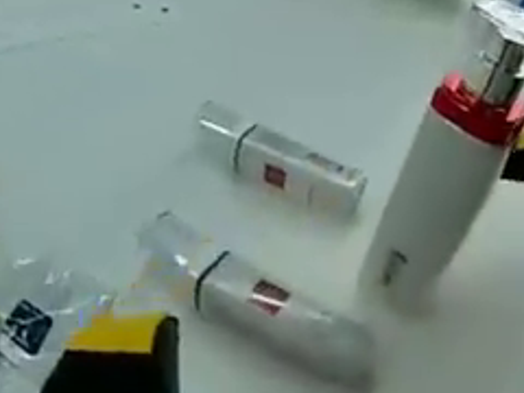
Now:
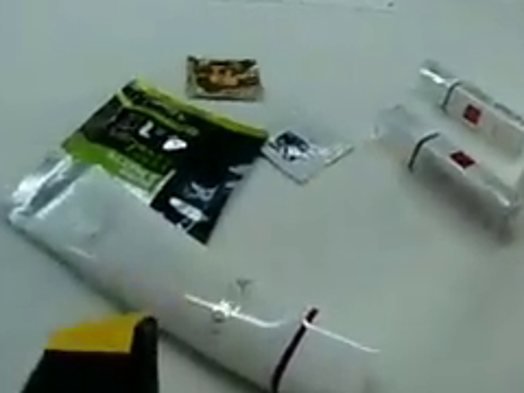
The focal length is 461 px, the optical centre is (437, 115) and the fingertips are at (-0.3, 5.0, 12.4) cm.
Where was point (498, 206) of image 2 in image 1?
[340, 360]
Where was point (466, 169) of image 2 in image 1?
[278, 311]
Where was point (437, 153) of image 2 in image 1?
[231, 292]
